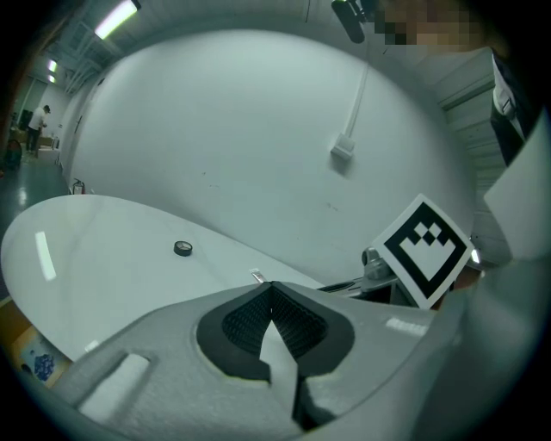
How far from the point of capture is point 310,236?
564 mm

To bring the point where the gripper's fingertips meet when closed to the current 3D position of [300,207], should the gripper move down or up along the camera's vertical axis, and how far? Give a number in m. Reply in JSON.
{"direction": "up", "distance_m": 0.104}

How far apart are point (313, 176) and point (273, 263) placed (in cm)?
41.0

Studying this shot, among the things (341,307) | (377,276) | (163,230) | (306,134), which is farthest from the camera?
(306,134)

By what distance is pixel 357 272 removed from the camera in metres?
0.582

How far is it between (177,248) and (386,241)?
399 mm

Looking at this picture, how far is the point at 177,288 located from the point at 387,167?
3.076 feet

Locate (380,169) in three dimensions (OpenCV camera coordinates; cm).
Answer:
(54.3, -25.2, 52.4)

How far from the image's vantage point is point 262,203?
0.552 metres

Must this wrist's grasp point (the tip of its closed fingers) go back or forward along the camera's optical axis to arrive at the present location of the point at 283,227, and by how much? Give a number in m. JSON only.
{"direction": "forward", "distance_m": 0.452}

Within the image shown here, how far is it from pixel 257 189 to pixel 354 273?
0.638 m

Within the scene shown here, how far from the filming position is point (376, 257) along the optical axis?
0.114 m

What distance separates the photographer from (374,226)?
558mm

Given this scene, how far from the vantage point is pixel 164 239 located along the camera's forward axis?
31.3 centimetres

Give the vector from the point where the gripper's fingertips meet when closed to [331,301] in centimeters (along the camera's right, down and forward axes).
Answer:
(2.9, -0.1, -3.9)

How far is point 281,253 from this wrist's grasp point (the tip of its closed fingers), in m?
0.476

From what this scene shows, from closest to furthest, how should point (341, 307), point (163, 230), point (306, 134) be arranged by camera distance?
1. point (341, 307)
2. point (163, 230)
3. point (306, 134)

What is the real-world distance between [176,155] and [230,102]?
1.245 ft

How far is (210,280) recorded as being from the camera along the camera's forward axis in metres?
0.272

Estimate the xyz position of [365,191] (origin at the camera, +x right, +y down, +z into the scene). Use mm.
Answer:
(439, -131, 539)

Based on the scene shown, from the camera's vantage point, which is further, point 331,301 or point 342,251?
point 342,251

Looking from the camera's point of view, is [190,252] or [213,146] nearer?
[190,252]

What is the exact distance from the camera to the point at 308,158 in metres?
0.527

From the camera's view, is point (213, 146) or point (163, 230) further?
point (213, 146)

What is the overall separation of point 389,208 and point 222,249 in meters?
0.810

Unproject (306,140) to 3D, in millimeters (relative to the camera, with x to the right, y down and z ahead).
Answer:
(144, -348, 518)

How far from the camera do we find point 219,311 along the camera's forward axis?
2.36 inches
